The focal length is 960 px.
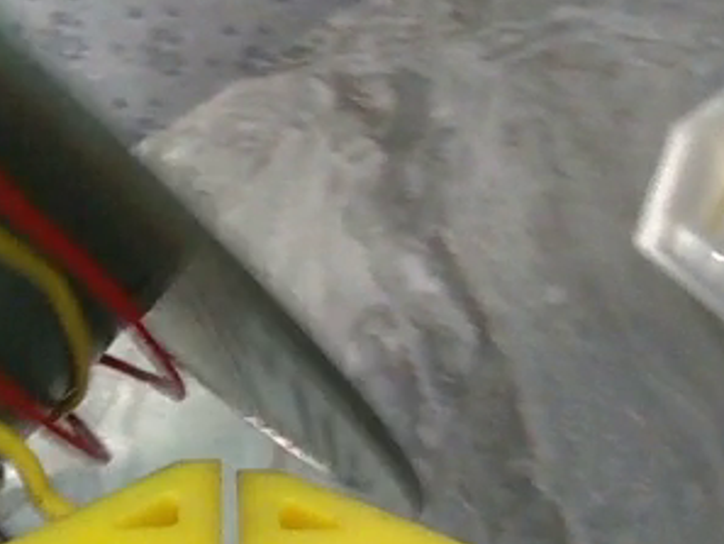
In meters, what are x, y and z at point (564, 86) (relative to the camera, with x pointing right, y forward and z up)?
(0.126, 0.613, 0.118)

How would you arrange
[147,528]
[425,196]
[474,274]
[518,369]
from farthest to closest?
[425,196]
[474,274]
[518,369]
[147,528]

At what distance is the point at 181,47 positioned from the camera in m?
0.81

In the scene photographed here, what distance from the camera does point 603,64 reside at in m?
0.61

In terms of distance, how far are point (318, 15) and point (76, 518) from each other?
80.1 centimetres

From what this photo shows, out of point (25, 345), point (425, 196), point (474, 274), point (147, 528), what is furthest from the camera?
point (425, 196)

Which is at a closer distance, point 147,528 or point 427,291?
point 147,528

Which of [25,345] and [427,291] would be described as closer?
[25,345]

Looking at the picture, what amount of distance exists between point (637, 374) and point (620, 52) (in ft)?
0.75

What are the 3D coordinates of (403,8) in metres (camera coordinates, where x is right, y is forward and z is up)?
(0.033, 0.740, 0.206)

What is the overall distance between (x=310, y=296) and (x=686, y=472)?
24.0 centimetres

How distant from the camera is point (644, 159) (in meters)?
0.55

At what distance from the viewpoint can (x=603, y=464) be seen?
0.46m

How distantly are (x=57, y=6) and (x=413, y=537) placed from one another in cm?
74.9

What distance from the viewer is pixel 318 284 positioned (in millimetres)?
602

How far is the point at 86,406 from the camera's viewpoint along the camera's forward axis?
0.62 meters

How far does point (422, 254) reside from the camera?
1.897 feet

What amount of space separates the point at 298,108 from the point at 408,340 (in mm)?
248

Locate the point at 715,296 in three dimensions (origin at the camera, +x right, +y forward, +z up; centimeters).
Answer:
(15.3, 44.6, -0.9)

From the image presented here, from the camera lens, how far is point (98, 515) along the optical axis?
8.0cm

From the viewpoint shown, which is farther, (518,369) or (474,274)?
(474,274)

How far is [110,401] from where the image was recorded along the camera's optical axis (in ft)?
2.02

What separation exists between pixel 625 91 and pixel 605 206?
0.09 metres
